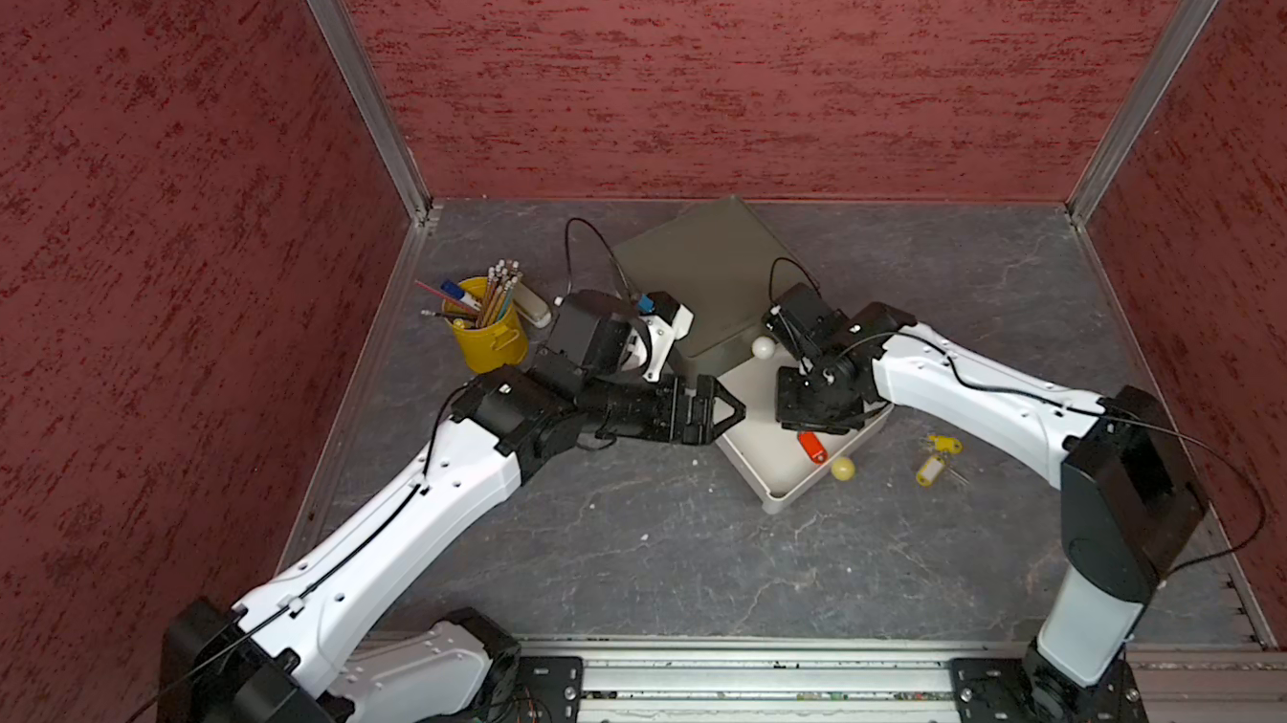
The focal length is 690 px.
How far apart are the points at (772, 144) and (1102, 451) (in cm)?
80.1
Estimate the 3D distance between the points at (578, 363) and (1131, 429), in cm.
42.8
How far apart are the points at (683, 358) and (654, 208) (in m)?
0.509
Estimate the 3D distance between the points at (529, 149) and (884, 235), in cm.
62.8
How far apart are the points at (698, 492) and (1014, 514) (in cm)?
40.8
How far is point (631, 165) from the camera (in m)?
1.214
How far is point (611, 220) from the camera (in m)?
1.212
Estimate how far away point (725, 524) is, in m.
0.879
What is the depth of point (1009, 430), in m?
0.524
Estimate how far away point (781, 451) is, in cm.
86.5
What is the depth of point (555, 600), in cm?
82.0
